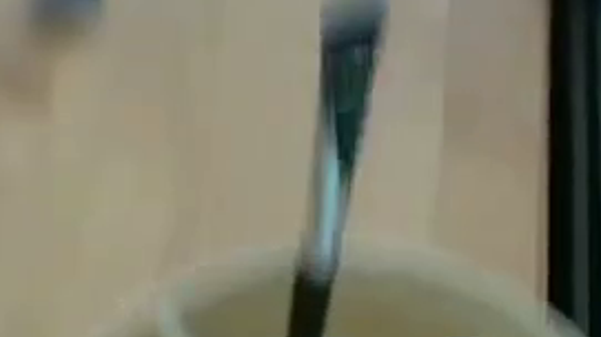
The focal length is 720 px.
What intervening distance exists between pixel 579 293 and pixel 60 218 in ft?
0.625

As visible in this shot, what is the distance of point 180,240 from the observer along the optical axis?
0.786ft

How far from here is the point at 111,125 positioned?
0.818ft

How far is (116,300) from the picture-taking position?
0.740ft

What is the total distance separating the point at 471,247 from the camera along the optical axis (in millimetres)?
270

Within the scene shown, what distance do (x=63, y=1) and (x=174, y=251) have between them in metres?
0.100

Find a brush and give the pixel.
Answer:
(335, 174)

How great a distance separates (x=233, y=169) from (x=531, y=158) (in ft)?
0.409

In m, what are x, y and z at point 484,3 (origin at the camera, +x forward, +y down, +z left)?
(0.322, -0.071, -0.081)

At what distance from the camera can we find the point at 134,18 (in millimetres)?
269

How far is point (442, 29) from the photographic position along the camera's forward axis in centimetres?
30.9

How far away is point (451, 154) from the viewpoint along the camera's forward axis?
0.285 meters

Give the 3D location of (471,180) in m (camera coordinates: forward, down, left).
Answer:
(0.283, 0.005, -0.067)

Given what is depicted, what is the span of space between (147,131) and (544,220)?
0.157 meters

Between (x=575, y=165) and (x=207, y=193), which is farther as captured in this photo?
(x=575, y=165)

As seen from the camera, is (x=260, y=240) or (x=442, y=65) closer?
(x=260, y=240)

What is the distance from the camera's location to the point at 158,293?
0.755 ft
